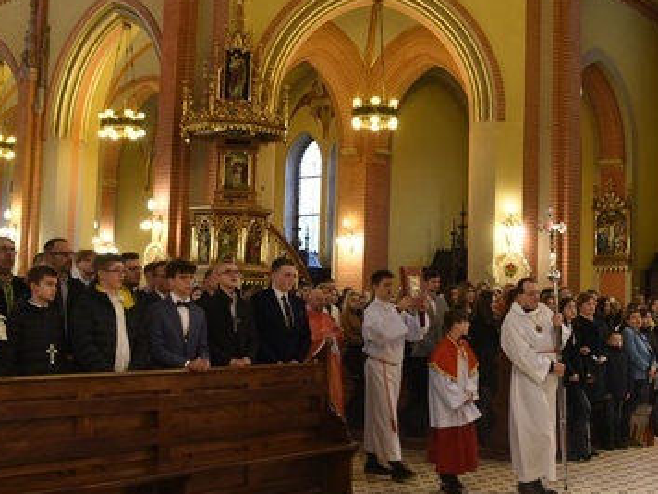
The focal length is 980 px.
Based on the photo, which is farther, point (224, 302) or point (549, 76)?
point (549, 76)

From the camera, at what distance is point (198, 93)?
52.2 ft

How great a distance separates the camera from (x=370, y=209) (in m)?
19.8

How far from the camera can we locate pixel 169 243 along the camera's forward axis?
51.8ft

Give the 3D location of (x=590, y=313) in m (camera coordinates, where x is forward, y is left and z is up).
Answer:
(9.95, -2.71, -0.70)

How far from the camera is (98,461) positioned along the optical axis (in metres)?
6.37

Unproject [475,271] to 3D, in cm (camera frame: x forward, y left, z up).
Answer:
(1518, -230, -38)

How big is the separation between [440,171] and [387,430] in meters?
13.0

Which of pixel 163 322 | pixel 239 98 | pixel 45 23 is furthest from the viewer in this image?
pixel 45 23

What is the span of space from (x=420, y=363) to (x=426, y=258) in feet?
35.9

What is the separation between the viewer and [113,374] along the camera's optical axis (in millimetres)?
6444

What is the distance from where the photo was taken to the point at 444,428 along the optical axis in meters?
8.01

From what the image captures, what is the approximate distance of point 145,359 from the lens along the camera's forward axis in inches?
284

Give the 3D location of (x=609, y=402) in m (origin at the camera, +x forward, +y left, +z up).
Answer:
(10.42, -3.05, -1.70)

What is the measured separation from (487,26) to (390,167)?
526 centimetres

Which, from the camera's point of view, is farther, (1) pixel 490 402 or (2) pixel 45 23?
(2) pixel 45 23

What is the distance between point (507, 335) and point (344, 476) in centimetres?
170

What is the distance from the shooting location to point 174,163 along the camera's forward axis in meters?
15.9

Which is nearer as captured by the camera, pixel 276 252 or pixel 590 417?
pixel 590 417

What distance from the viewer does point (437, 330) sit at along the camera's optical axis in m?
10.4

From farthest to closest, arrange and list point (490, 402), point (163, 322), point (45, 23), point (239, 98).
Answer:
point (45, 23) → point (239, 98) → point (490, 402) → point (163, 322)

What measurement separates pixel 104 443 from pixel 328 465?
2.00 m

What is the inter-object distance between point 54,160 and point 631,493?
1465 cm
